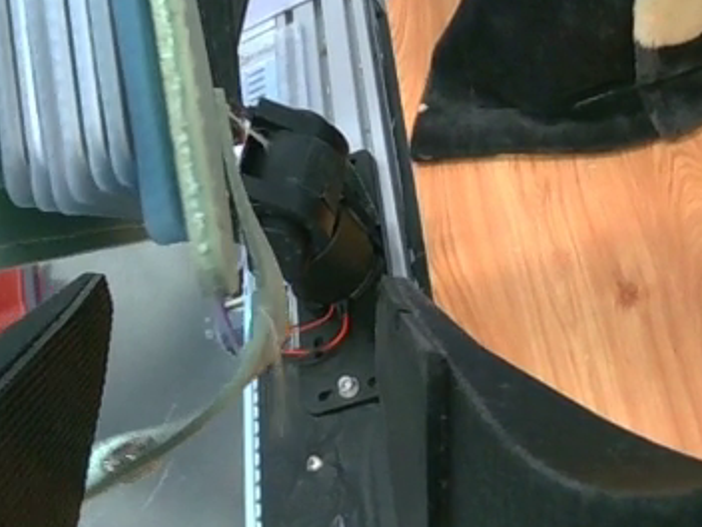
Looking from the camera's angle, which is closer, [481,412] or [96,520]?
[481,412]

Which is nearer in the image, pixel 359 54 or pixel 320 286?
pixel 320 286

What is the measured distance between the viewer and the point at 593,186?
55.1 centimetres

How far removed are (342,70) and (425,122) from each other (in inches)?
4.83

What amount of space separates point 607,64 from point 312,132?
18.2 cm

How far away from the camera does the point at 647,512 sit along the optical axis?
0.046 m

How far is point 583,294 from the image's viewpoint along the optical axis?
52.1cm

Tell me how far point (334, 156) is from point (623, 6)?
0.604ft

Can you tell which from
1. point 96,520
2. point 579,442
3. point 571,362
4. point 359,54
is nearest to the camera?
point 579,442

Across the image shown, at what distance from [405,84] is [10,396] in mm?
611

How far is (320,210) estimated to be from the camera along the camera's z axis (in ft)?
1.608

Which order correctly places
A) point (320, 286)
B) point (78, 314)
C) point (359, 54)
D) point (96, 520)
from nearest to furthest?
point (78, 314)
point (320, 286)
point (96, 520)
point (359, 54)

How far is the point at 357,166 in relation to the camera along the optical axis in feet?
2.106

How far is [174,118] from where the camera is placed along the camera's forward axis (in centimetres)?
8.2

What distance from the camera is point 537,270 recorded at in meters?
0.542

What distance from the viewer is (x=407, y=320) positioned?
120 millimetres

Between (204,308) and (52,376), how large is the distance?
0.550 meters

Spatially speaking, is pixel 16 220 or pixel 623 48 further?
pixel 623 48

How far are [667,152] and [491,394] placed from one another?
486 millimetres

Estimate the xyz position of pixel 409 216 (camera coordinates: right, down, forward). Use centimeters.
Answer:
(4.0, -3.4, 60.7)

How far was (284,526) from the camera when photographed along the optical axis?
531 mm

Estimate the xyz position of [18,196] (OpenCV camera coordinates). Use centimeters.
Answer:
(-3.5, -0.7, 8.8)

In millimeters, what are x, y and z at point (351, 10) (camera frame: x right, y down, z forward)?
(0, -225, 750)
